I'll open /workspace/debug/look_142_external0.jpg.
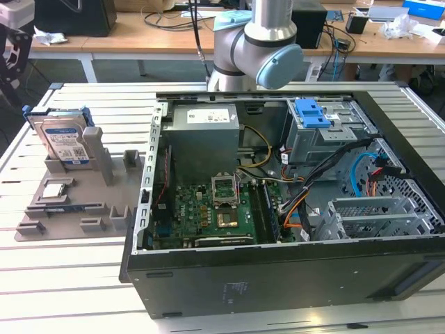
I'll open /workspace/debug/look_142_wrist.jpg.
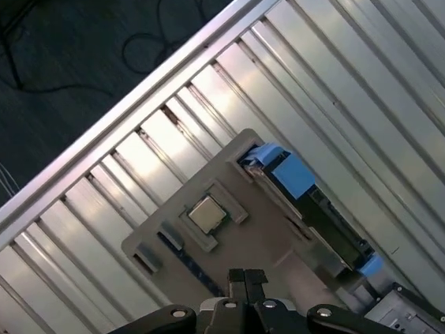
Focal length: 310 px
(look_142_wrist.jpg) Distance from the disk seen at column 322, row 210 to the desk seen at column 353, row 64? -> My estimate is 23.6 centimetres.
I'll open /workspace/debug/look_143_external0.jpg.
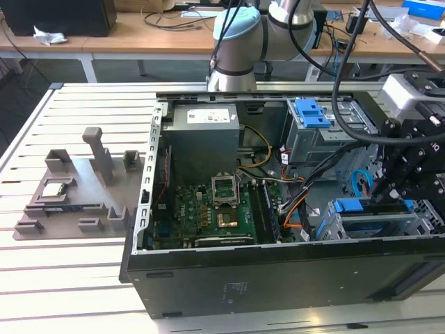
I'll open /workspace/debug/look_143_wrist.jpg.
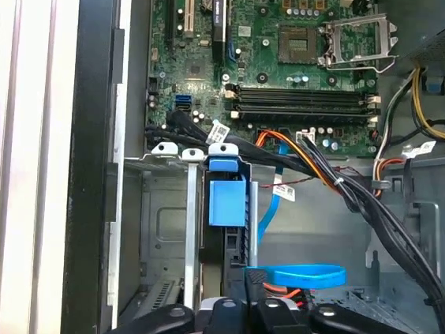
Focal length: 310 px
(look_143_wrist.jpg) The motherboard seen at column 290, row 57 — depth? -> Depth: 33.2 centimetres.
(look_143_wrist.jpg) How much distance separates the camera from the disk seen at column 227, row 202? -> About 18.1 centimetres from the camera.
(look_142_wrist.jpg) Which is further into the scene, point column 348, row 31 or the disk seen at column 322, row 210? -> I'd go with point column 348, row 31.
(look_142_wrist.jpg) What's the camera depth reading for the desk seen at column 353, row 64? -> About 37.5 centimetres.
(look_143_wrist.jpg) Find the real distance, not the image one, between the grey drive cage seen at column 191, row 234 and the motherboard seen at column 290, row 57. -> Close to 23.5 centimetres.
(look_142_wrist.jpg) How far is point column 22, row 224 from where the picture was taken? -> 36.7 centimetres, roughly.
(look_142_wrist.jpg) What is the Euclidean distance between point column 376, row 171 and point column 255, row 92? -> It comes to 17.6 centimetres.
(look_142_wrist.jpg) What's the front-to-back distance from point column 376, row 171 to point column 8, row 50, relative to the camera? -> 79.1 centimetres, approximately.
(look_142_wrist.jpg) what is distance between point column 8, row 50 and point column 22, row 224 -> Around 110.7 centimetres, point to point.
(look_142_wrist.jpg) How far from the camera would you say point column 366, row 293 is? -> About 38.3 centimetres from the camera.
